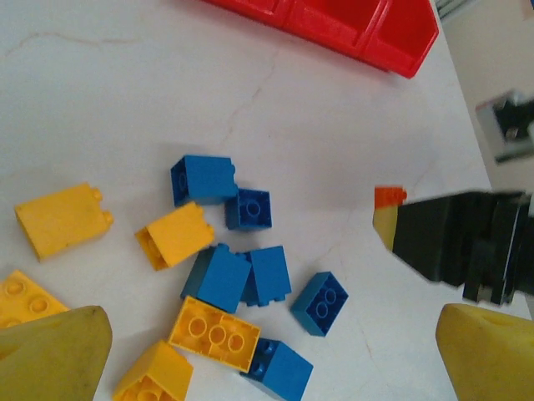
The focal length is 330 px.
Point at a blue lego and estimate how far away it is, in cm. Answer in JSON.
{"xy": [318, 305], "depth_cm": 28.3}
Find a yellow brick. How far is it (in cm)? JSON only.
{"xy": [58, 220], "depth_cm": 18.2}
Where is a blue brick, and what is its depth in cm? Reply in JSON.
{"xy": [280, 372], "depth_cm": 23.8}
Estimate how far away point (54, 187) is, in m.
0.212
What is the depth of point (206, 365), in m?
0.239
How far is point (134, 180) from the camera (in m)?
0.243
